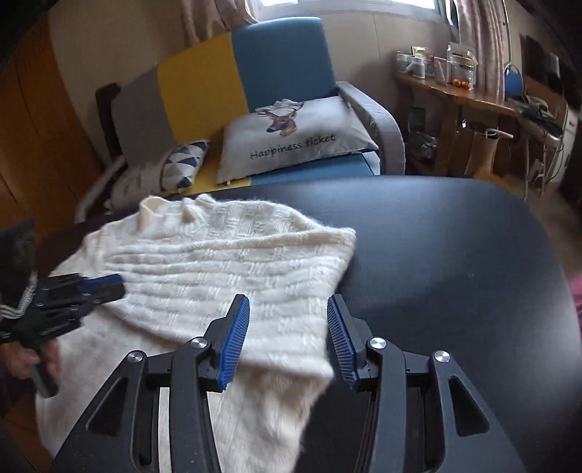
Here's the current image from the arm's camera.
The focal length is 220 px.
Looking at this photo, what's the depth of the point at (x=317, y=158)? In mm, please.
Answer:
Roughly 670 mm.
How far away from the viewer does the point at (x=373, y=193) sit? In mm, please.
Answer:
Roughly 271 mm.
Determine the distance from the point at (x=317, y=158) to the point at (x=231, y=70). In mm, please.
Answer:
Roughly 540 mm.
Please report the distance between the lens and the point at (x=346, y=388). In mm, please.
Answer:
Roughly 139 mm.
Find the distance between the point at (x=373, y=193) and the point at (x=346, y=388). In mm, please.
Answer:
Roughly 229 mm.
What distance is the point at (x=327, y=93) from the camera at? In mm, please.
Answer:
Roughly 749 mm.
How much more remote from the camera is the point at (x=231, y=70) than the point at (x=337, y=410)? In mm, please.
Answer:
Roughly 560 mm.
